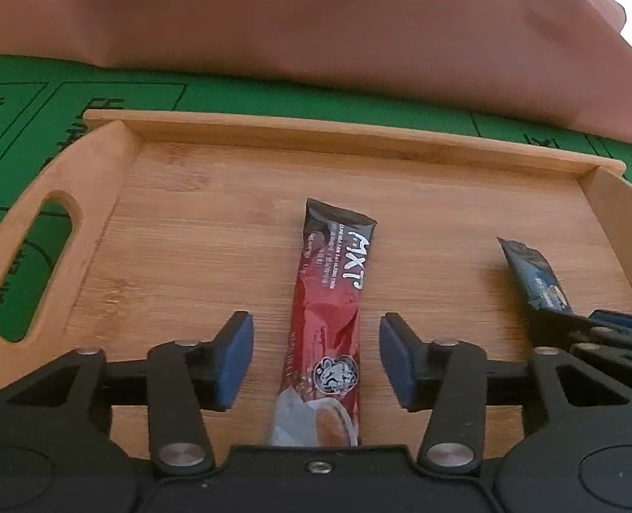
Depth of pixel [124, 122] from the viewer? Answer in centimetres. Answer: 25.5cm
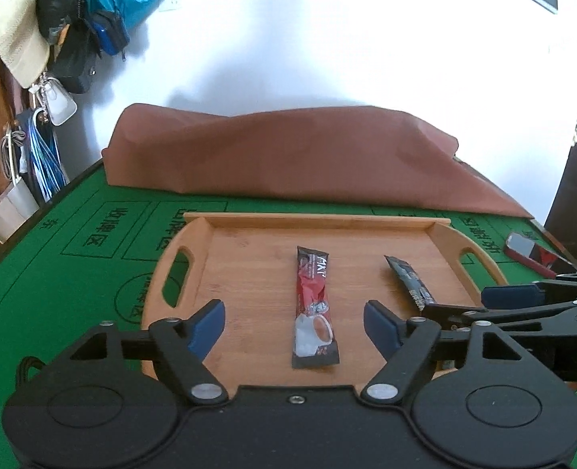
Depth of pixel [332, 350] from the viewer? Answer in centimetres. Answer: 22.2cm
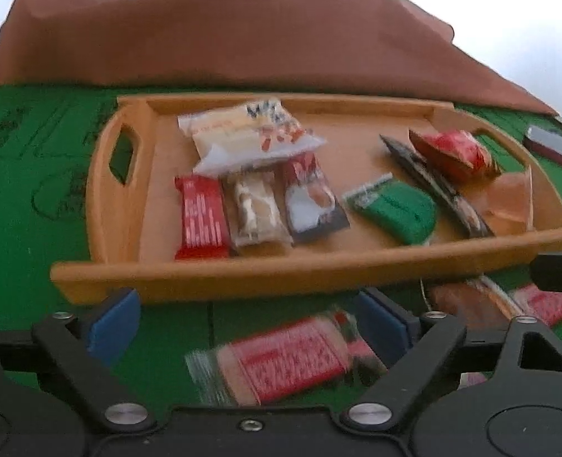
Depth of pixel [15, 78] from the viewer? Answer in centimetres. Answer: 46.4cm
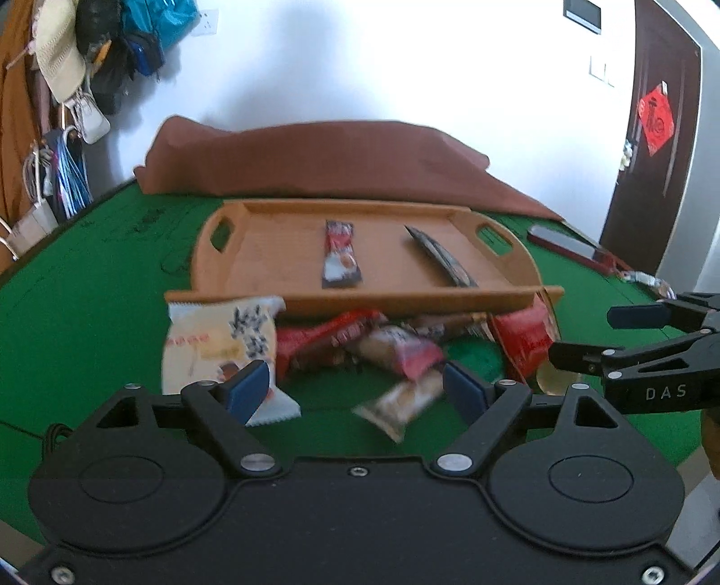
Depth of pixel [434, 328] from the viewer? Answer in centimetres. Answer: 23.2cm
